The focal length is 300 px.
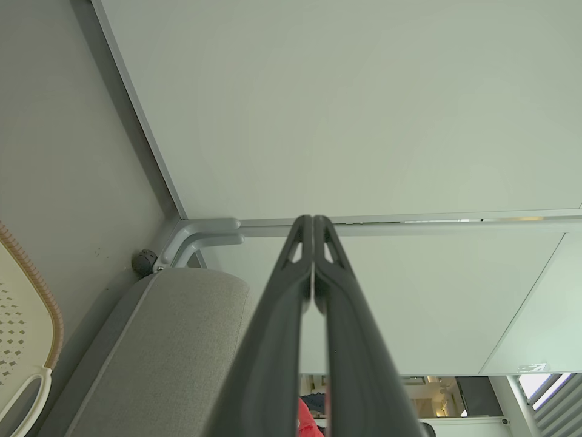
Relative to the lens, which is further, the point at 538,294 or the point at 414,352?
the point at 414,352

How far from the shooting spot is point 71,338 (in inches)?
23.84

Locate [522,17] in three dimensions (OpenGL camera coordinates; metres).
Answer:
(0.441, 0.382, -0.515)

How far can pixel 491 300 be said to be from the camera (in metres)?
1.061

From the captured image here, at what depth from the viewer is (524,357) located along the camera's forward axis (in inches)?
51.59

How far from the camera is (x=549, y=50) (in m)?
0.542

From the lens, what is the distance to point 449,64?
585 millimetres

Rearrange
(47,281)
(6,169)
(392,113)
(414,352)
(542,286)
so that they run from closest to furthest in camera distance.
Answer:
(6,169) → (47,281) → (392,113) → (542,286) → (414,352)

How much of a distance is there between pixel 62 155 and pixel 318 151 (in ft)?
1.792

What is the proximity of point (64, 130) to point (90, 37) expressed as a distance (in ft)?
0.764

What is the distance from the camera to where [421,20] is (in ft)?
1.775

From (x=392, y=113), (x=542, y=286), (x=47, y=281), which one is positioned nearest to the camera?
(x=47, y=281)

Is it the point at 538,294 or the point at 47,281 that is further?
the point at 538,294

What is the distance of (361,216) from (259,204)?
0.298 meters

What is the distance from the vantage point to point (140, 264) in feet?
2.624

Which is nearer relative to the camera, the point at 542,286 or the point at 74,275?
the point at 74,275

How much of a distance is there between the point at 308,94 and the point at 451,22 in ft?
1.019

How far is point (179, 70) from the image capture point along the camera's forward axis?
0.646 m

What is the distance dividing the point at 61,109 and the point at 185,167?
0.292 m

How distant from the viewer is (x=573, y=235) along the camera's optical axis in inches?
32.86

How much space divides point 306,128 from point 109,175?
1.584 ft

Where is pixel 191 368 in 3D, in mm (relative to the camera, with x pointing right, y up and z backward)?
(-169, -258, -522)

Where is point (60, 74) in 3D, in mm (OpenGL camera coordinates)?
(-454, 284, -579)
